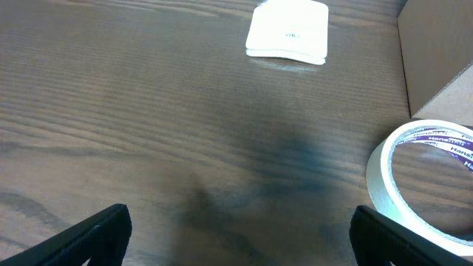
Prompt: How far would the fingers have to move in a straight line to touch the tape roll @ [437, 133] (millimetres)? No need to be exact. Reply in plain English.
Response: That's about 175 millimetres.

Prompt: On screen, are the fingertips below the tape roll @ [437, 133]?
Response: Yes.

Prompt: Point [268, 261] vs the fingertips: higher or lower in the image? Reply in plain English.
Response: Point [268, 261] is lower in the image.

